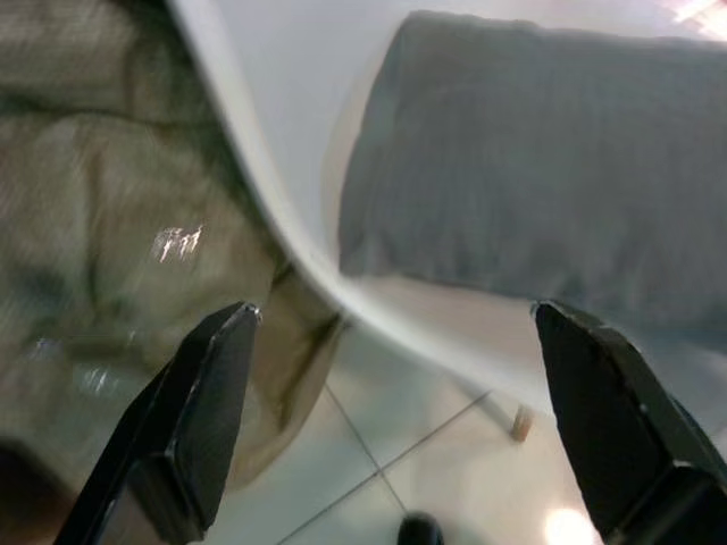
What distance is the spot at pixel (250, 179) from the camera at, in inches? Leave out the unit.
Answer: 10.0
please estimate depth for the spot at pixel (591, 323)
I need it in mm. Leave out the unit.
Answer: 94
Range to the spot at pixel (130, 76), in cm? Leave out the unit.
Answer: 19.9
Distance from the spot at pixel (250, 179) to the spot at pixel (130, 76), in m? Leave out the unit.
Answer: 0.075
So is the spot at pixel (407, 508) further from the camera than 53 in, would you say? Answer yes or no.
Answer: No
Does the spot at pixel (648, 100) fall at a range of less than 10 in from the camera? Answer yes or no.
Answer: No
